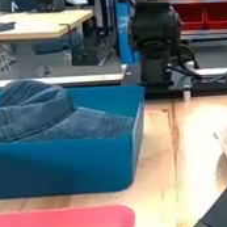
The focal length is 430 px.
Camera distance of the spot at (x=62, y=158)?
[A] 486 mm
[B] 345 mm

[A]

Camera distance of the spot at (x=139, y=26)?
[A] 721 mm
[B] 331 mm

[A]

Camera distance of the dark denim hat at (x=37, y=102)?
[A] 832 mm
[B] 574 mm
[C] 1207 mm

[B]

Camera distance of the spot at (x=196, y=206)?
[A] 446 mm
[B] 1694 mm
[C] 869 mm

[A]

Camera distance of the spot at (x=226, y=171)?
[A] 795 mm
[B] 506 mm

[B]

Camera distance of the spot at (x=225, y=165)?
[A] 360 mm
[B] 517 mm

[B]

